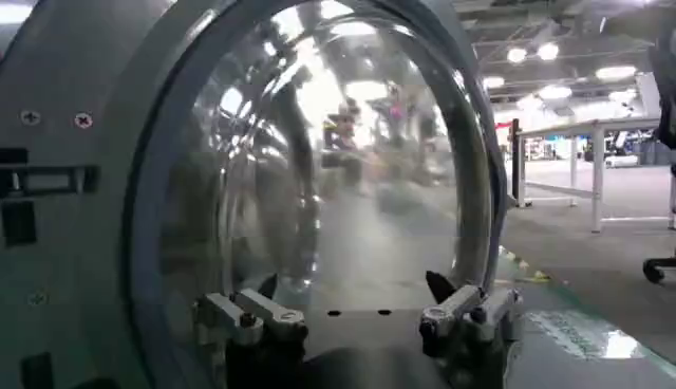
Give the 3D distance separating the point at (631, 329) and the point at (627, 237).
Answer:
141.2cm
Give me the depth of the point at (566, 232).
Answer:
246.8cm
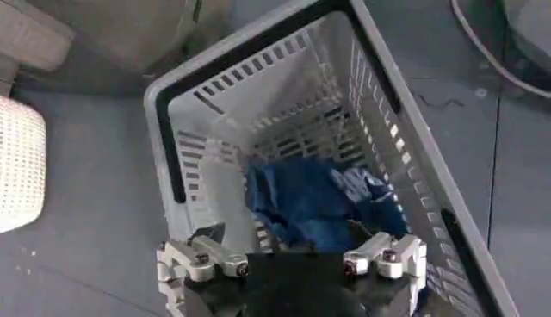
Give the 3D distance separating the point at (349, 129) and the point at (346, 134).
Answer:
1.0cm
Give me the depth of the point at (295, 129).
Answer:
51.0cm
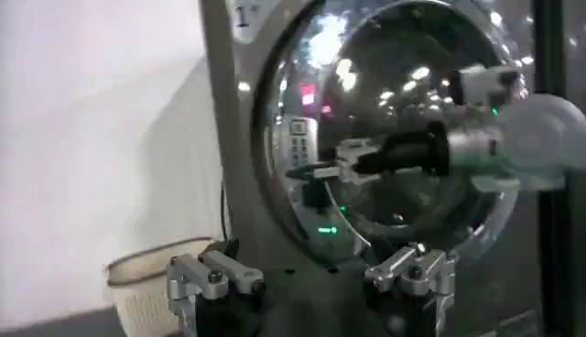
Give the 3D distance separating the point at (309, 58) and the point at (131, 132).
Answer:
84.2cm
Give me the depth of the point at (43, 115).
Answer:
102.0cm
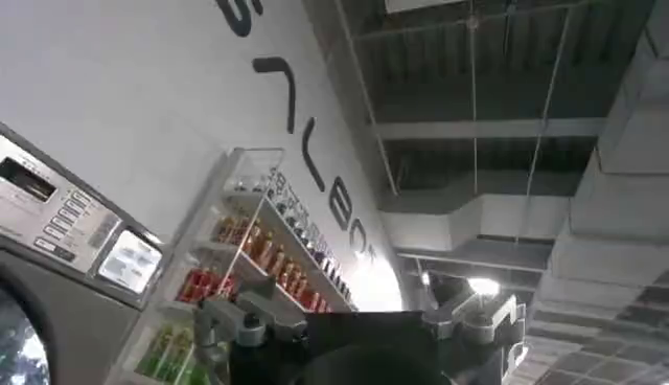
Give the 3D distance separating the bottle shelf at pixel (240, 262) and the point at (108, 125).
Answer:
85.6cm
Give me the depth of the control panel at pixel (62, 221).
Answer:
51.2cm
